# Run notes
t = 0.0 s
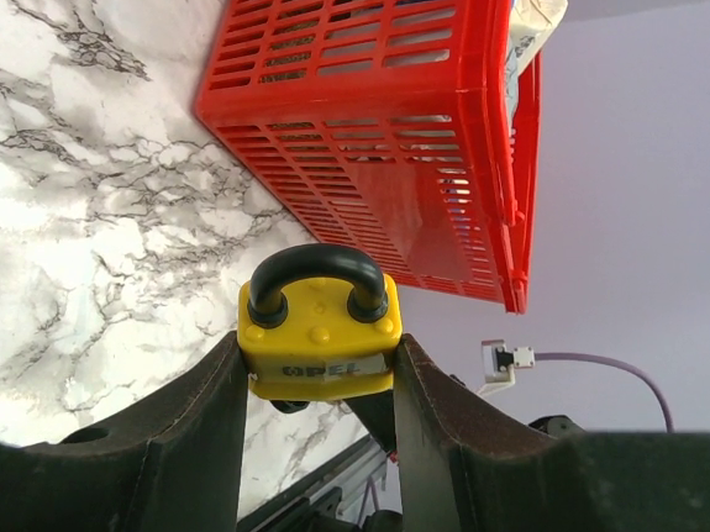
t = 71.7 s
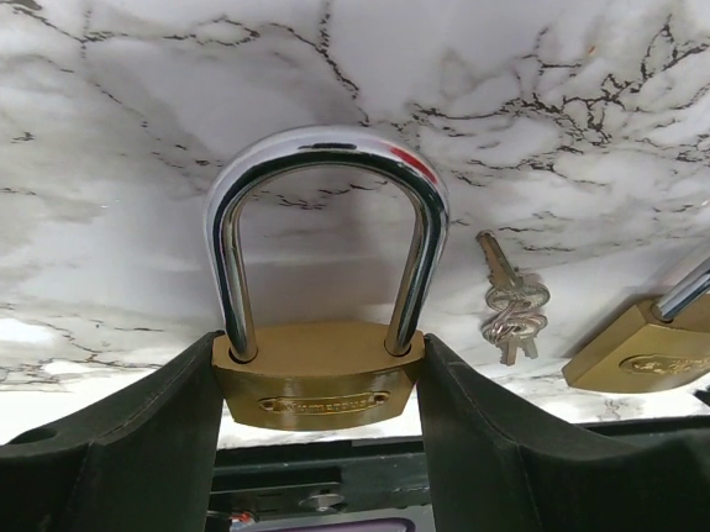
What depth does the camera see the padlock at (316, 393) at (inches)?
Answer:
around 5.1 in
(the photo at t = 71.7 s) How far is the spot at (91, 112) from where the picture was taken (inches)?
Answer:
around 3.6 in
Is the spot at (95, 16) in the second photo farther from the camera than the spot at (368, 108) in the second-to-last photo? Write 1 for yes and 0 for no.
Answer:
0
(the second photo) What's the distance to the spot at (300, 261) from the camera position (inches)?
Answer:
around 5.3 in
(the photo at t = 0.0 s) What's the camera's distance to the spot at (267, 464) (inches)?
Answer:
around 20.2 in
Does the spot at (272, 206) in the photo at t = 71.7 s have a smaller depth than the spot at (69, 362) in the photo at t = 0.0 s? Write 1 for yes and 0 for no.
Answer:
1
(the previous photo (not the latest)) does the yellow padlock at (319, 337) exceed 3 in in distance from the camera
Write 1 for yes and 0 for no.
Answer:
1
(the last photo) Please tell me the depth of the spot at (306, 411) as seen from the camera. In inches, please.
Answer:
around 5.3 in
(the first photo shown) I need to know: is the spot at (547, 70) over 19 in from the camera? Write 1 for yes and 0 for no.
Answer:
1
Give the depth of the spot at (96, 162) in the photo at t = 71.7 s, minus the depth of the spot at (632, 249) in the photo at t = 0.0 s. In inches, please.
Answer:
-25.3 in
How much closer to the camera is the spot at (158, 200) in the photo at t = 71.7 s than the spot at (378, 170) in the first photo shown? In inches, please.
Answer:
10.7 in
